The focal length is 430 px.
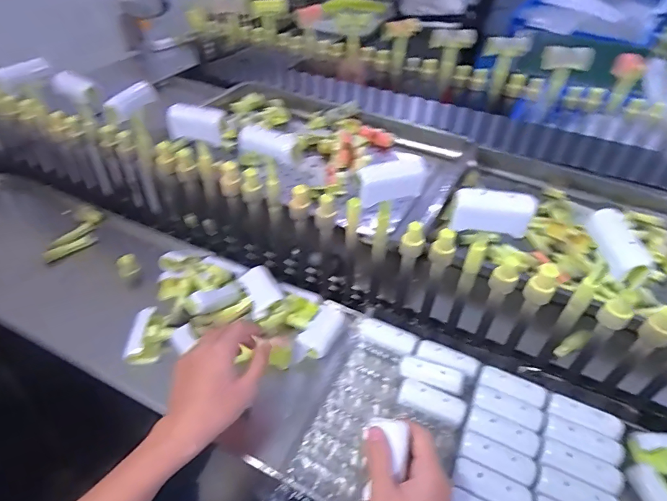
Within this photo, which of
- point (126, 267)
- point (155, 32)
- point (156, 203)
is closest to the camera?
point (126, 267)

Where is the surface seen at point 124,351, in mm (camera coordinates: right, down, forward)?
(-263, 128, 536)

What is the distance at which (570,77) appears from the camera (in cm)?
86.4

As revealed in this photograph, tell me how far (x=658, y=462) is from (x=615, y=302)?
18.8 centimetres

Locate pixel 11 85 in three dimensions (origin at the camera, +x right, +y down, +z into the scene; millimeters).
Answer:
(-494, -252, 653)

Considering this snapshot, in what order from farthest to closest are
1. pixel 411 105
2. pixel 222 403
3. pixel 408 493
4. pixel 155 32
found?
1. pixel 155 32
2. pixel 411 105
3. pixel 222 403
4. pixel 408 493

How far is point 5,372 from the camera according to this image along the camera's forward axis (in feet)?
2.659

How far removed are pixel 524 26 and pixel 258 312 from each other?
94.22 inches

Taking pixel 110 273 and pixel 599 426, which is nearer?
pixel 599 426

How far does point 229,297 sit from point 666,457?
551mm

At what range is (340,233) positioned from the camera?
24.61 inches

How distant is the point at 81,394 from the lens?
86.0 centimetres

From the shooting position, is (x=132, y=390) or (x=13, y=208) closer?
(x=132, y=390)

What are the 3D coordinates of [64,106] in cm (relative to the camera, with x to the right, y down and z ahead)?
(-39.9, -21.3, 63.1)

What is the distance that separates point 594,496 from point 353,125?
2.540 feet

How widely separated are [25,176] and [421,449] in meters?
0.850

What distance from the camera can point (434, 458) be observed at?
15.47 inches

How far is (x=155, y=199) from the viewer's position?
0.702 metres

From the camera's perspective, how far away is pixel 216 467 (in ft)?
2.501

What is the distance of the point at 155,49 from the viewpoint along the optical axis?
1354mm

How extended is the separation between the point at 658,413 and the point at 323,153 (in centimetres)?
68.1

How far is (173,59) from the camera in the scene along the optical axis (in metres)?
1.424

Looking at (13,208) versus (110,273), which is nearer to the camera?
(110,273)
